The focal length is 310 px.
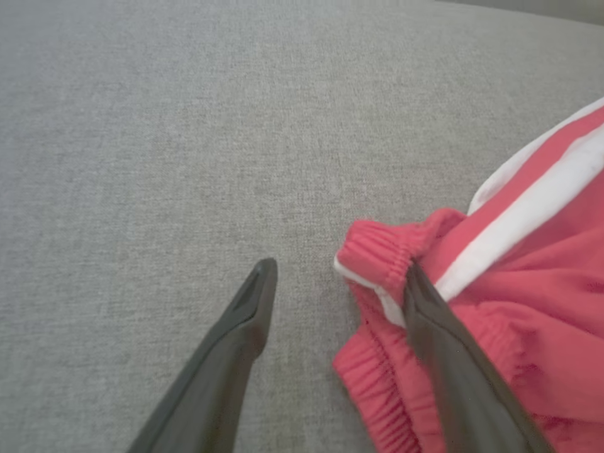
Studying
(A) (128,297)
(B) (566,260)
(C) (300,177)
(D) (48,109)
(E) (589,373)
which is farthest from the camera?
(D) (48,109)

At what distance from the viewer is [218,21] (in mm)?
212

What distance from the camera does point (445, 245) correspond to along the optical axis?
0.332 feet

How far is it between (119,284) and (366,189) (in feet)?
0.350

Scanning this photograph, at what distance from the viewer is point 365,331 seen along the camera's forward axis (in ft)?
0.330

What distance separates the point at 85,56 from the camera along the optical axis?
190mm

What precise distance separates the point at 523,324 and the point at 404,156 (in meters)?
0.096

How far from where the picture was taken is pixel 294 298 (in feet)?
0.383

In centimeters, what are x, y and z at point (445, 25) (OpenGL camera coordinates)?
(10.7, 15.1, -22.3)

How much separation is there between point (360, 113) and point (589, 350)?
140 millimetres

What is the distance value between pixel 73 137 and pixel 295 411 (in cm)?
15.8

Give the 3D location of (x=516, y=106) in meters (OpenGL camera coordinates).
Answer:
(0.129, 0.073, -0.174)

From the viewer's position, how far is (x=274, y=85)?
0.576ft

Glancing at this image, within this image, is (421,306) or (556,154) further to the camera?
(556,154)

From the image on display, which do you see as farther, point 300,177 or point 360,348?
point 300,177

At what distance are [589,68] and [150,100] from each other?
11.60 inches

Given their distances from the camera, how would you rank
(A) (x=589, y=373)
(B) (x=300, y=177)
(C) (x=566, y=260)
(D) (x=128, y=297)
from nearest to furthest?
(A) (x=589, y=373) < (C) (x=566, y=260) < (D) (x=128, y=297) < (B) (x=300, y=177)

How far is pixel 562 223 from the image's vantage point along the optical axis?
0.363 feet

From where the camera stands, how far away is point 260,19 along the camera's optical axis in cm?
21.4

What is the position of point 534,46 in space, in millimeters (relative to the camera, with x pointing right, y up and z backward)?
(174, 136, -214)

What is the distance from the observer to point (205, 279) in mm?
120

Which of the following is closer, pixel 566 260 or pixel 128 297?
pixel 566 260
